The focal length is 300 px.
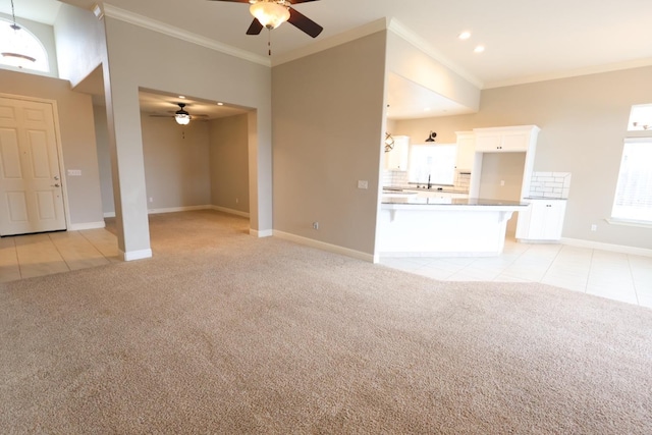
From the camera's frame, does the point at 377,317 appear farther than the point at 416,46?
No

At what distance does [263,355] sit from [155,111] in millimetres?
7617

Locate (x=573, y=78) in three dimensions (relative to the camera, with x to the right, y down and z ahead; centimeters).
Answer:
(449, -252, 539)

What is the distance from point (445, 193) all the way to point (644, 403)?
5.54 meters

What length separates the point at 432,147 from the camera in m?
7.52

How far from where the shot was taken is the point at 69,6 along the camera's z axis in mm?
4945

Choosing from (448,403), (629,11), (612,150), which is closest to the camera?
(448,403)

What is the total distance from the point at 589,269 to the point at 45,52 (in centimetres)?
1027

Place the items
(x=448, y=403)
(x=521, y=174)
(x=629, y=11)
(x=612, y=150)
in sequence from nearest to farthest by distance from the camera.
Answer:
(x=448, y=403) → (x=629, y=11) → (x=612, y=150) → (x=521, y=174)

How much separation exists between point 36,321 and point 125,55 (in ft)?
10.4

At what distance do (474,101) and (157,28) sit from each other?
5.80 meters

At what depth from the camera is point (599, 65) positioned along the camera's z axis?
5105 millimetres

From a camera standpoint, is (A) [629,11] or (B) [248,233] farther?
(B) [248,233]

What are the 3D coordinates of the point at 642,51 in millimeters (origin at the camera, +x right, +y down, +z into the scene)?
(4795, -2517, 4496)

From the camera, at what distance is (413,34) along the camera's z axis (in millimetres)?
4098

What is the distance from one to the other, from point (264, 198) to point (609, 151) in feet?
20.2

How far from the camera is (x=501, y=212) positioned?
15.3 ft

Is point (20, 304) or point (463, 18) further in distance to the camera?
point (463, 18)

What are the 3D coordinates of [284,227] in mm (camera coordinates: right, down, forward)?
(-767, 189, 5516)

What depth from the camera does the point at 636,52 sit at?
4.54 m

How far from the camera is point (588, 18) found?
357 cm

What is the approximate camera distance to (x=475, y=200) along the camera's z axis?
4.97 meters

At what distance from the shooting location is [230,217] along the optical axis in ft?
25.7
